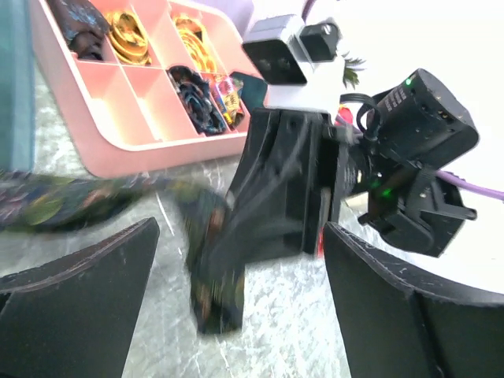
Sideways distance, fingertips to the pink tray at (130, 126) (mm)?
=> 137 millimetres to the left.
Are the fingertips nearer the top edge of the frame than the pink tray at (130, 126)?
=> No.
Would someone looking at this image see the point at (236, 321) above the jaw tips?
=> No.
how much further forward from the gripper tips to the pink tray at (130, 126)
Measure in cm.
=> 20.2 centimetres.
